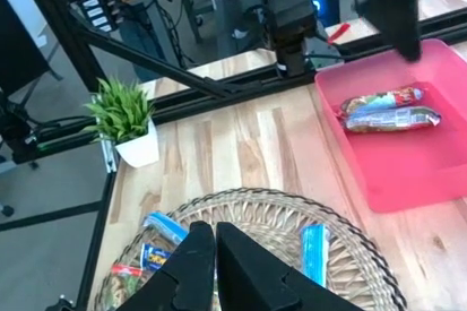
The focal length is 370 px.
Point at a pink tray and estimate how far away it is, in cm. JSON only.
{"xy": [434, 180], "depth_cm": 40.7}
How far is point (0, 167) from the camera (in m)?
2.290
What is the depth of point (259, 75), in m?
0.727
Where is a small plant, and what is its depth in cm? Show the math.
Position in the image: (121, 108)
Opposite edges: (86, 106), (149, 116)
Apparent size = sqrt((149 - 86)^2 + (116 - 106)^2) = 64 px
Physical size: about 10.7 cm
Distance = focal length * physical size / apparent size = 370 * 10.7 / 64 = 61.9 cm
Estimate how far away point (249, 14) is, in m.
2.321
